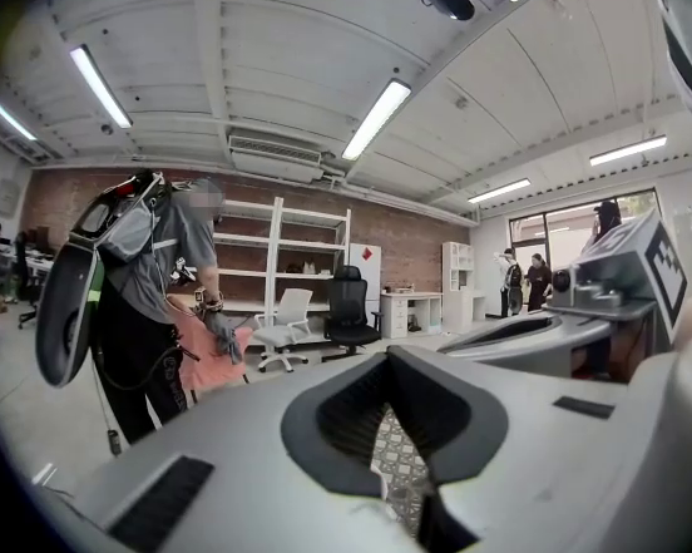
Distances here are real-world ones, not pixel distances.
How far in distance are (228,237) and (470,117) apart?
114.72 inches

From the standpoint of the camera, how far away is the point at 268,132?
1872 millimetres

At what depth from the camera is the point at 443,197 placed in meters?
3.027

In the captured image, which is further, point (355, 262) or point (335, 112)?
point (355, 262)

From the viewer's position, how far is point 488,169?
6.843 feet

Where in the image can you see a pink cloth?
[207,355]

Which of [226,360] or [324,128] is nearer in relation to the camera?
[226,360]

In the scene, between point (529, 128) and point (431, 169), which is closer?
point (529, 128)

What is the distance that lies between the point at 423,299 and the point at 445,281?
0.998m

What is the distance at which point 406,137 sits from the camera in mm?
1847

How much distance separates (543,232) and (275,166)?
17.136 ft

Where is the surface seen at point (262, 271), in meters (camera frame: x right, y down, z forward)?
(-1.141, -0.057, 2.550)

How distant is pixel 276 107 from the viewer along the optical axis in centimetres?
151.5

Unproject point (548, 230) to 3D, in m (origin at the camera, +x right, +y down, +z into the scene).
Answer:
(4.206, -0.899, 2.549)

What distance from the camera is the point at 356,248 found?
2533mm

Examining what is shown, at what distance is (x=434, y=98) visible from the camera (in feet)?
3.960

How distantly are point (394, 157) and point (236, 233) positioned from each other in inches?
95.80

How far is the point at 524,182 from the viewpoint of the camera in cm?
176.3
